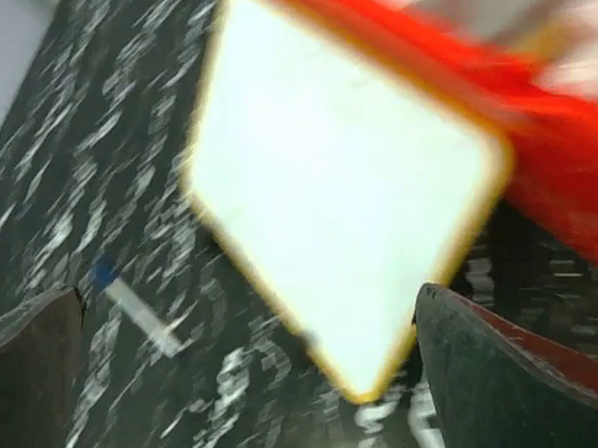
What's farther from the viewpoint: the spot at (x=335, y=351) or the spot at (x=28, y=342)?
That would be the spot at (x=335, y=351).
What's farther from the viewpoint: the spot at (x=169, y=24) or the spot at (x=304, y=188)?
That would be the spot at (x=169, y=24).
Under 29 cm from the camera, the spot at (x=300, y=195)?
No.
